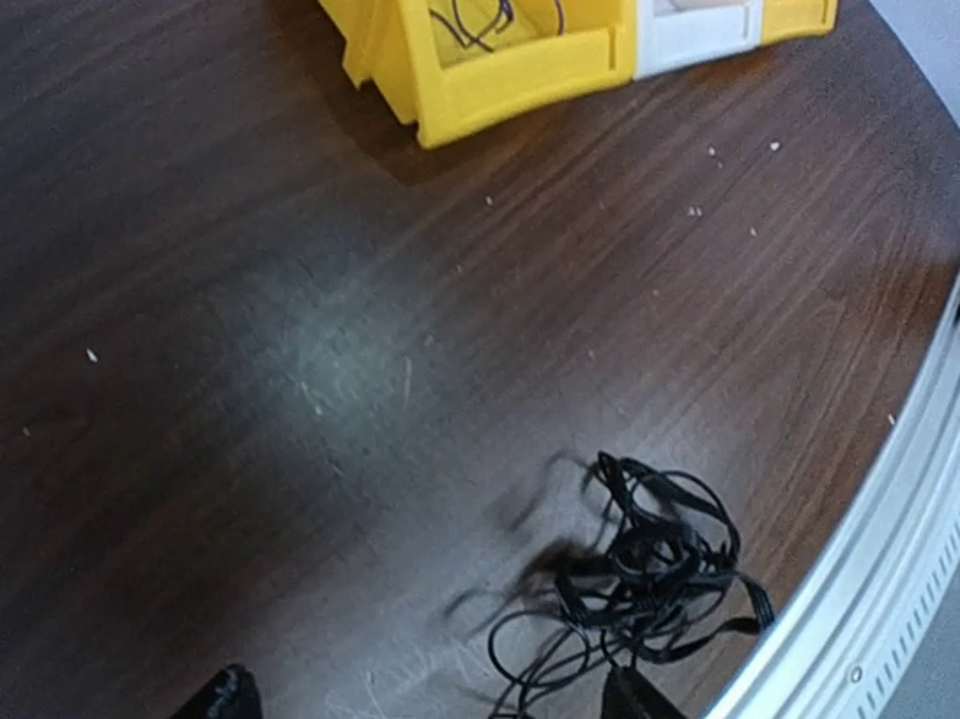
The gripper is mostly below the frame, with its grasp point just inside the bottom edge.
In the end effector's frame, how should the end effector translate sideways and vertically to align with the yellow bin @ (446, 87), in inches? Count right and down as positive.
0.2, -4.2

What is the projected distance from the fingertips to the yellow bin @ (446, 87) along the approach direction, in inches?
6.5

